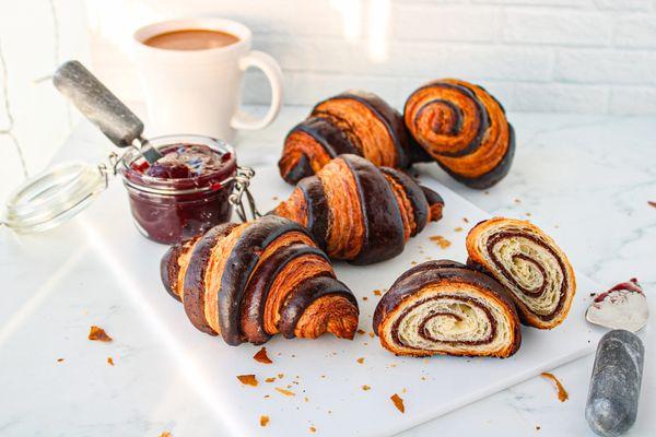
Q1. Nearer to camera: the baked pastry spiral at (259,283), or the metal clasp ring at (244,190)?
(A) the baked pastry spiral
(B) the metal clasp ring
A1. A

Q2. Which lies at the greater depth: the mug handle or the jam inside jar at (180,187)?
(A) the jam inside jar
(B) the mug handle
A2. B

Q3. I want to know how far the baked pastry spiral at (259,283) is from the jam inside jar at (180,187).
(A) 6.8 cm
(B) 3.4 cm
(C) 27.0 cm
(D) 13.5 cm
A3. D

Q4. Tell me which of the white coffee mug and pixel (139,293) is more distant from the lens.
(A) pixel (139,293)
(B) the white coffee mug
A4. B

Q5. Distance from camera to pixel (541,275): does it exceed 44 cm?
(A) No
(B) Yes
A5. B

Q6. Tell me the distance from the viewpoint to pixel (604,246).
(A) 61.3 cm
(B) 93.7 cm
A6. B

